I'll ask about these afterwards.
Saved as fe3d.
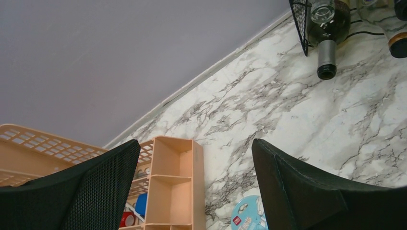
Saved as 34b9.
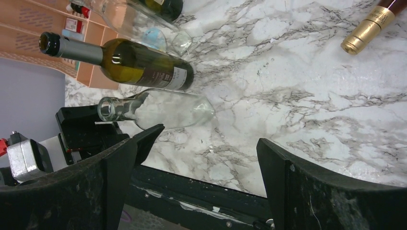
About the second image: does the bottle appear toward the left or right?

right

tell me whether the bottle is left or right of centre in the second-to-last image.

right

